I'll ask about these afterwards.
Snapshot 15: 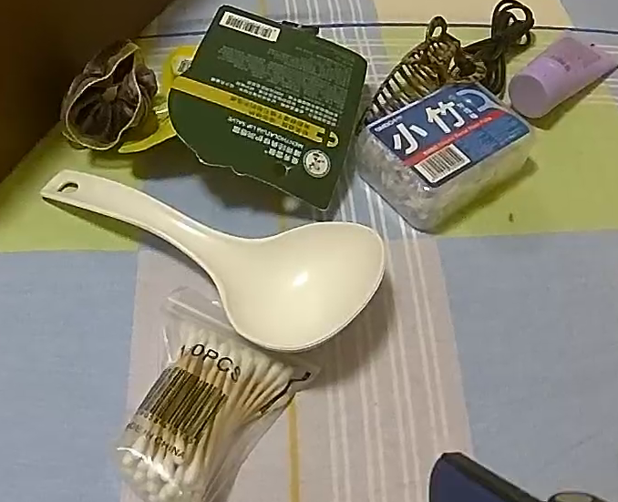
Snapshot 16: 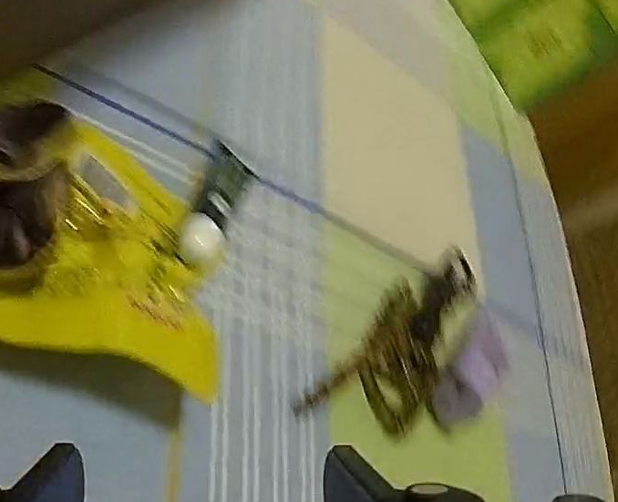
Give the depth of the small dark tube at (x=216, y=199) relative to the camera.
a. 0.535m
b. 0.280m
b
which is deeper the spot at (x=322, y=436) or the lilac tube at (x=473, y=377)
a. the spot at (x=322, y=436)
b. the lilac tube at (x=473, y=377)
b
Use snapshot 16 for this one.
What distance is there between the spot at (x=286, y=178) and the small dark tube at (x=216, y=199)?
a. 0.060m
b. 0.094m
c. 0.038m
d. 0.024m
a
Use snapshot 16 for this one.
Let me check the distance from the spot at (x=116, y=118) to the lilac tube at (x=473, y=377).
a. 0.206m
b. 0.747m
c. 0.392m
a
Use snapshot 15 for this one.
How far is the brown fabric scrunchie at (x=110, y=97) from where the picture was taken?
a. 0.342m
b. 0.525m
a
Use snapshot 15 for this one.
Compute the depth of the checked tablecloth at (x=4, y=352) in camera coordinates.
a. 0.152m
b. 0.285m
b
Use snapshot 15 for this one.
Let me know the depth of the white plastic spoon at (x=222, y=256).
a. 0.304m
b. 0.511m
a
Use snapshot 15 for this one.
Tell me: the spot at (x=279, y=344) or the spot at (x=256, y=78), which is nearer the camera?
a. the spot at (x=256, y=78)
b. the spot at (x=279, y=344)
b
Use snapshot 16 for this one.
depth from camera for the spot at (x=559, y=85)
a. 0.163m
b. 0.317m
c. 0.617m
c
